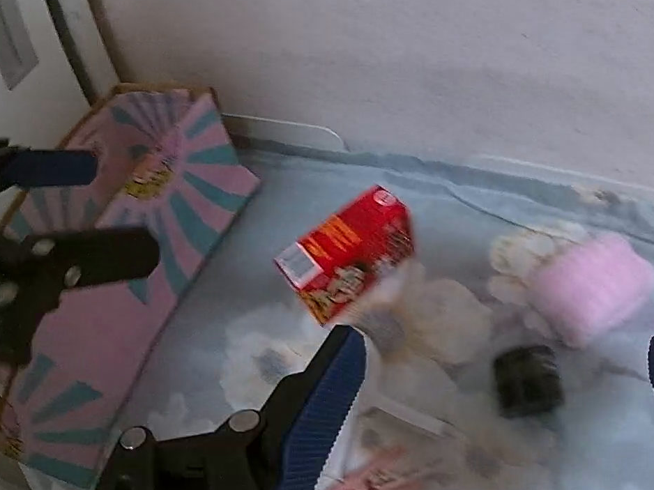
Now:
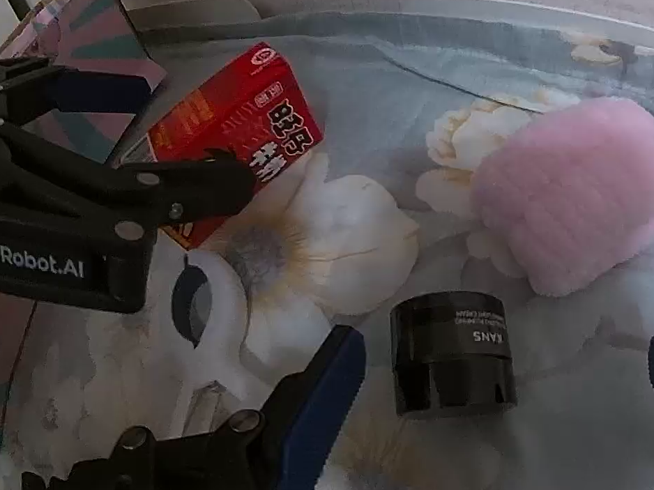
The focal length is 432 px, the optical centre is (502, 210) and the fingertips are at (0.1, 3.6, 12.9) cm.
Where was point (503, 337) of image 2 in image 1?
[555, 368]
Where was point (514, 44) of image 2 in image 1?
[540, 192]
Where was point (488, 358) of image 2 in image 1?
[550, 377]
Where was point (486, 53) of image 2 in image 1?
[521, 195]
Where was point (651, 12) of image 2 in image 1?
[630, 172]
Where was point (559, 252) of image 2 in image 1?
[581, 322]
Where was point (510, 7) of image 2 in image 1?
[539, 169]
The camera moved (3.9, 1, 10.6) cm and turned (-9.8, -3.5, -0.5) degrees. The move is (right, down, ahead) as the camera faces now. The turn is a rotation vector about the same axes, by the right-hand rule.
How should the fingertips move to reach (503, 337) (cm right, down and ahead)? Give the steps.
In image 1: (555, 368)
Lens distortion: small
Without the rotation = (555, 368) rotated by (9.8, 3.5, 0.5) degrees = (578, 290)
Disparity in x = 578 - 503 = 75 px
Pixels from centre = 578 - 502 = 76 px
Depth = (focal length * move right - pixels from centre * move ahead) / disparity = (432 * 3.9 - 76 * 10.6) / 75 = (1684.8 - 805.6) / 75 = 879.2 / 75 = 11.7 cm
Right of the camera = (x - centre x) * depth / focal length = (503 - 502) * 11.7 / 432 = 0.0 cm
Down from the camera = (y - centre y) * depth / focal length = (337 - 210) * 11.7 / 432 = 3.4 cm
Offset = (right, down, depth) - fingertips = (0.0, 3.4, 11.7) - (0.1, 3.6, 12.9) = (-0.1, -0.2, -1.2) cm
Would closing now pinch that exact spot? yes
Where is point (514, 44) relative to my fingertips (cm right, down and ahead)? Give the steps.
In image 1: (540, 192)
Lens distortion: too large to triangulate
Depth by eye ~ 18.0 cm
Right of the camera ~ 0.5 cm
Down from the camera ~ -7.3 cm
Offset = (right, down, depth) - fingertips = (0.5, -7.3, 18.0) - (0.1, 3.6, 12.9) = (0.4, -10.9, 5.1) cm
Would closing now pinch that exact spot? no
